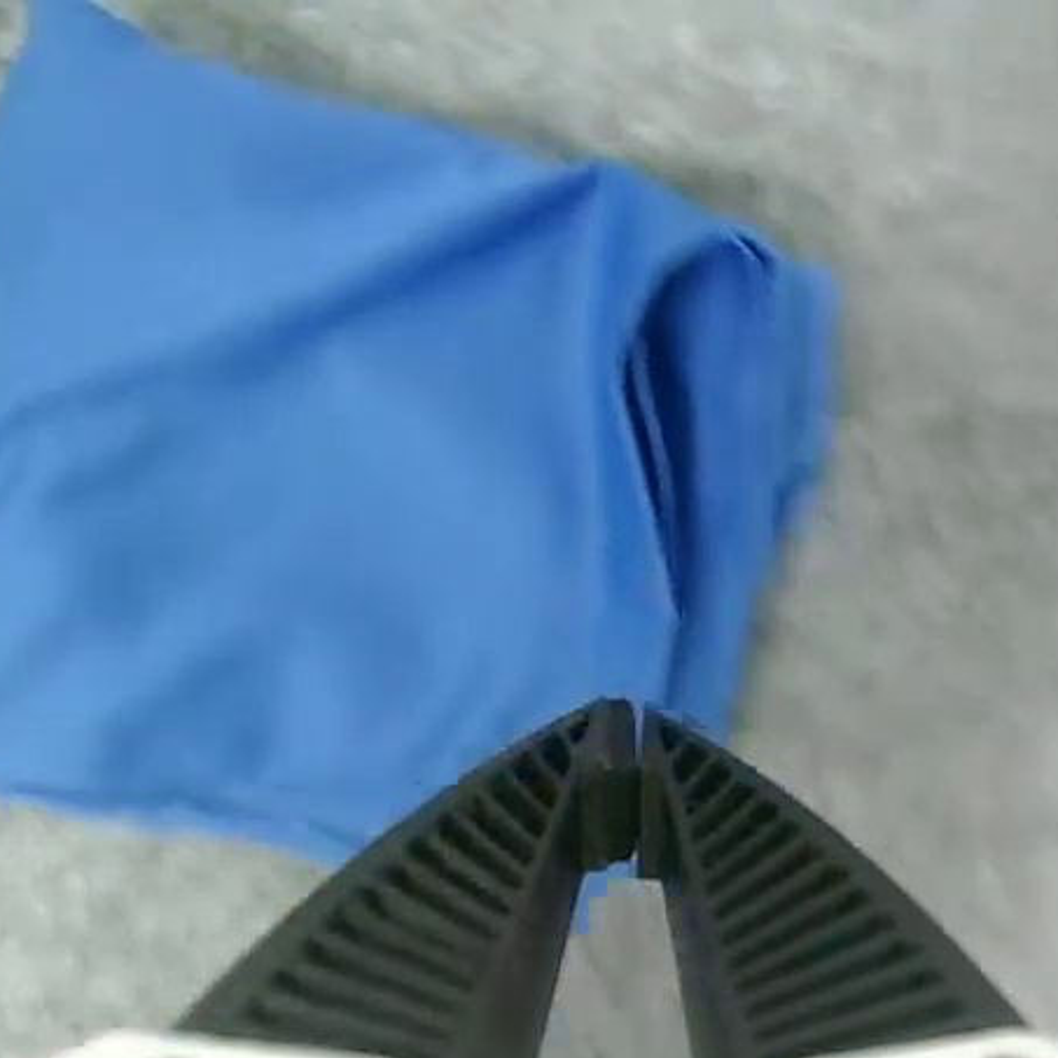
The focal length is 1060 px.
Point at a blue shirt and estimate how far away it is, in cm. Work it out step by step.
Location: (330, 470)
Opposite edges: (235, 832), (454, 129)
Size in pixels = √((454 - 235)² + (832 - 129)²) = 736 px
Real size ≈ 16.3 cm
Distance = focal length · real size / size in pixels = 1060 · 16.3 / 736 = 23.5 cm
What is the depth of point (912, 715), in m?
0.26
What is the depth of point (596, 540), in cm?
24.0
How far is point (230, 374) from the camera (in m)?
0.23
